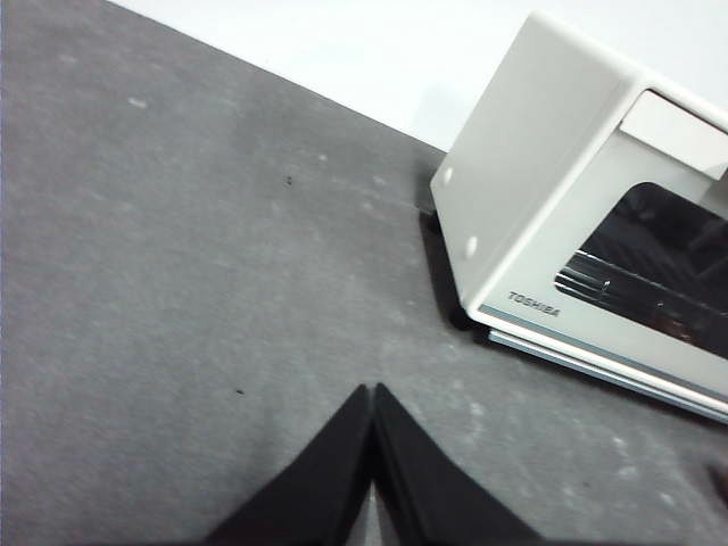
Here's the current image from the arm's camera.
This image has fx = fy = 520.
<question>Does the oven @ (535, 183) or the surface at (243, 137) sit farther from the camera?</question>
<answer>The surface at (243, 137)</answer>
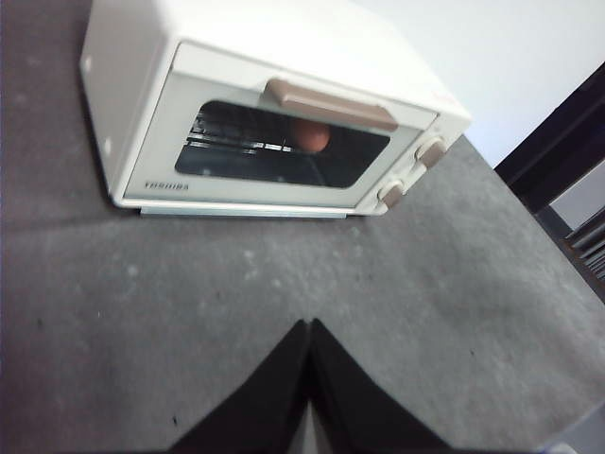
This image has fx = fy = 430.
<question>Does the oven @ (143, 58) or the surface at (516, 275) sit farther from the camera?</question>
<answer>The surface at (516, 275)</answer>
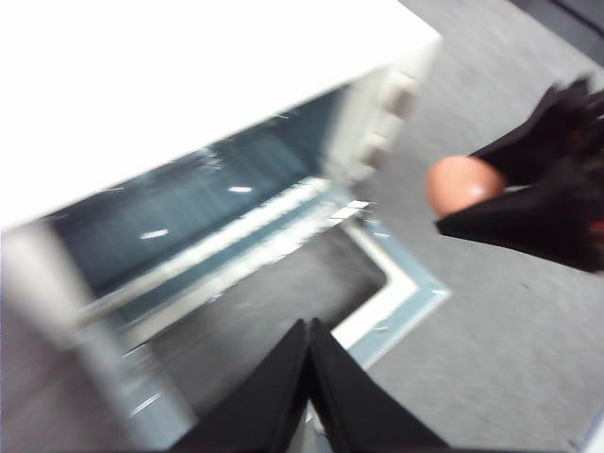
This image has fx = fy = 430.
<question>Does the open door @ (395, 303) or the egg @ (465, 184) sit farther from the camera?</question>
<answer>The open door</answer>
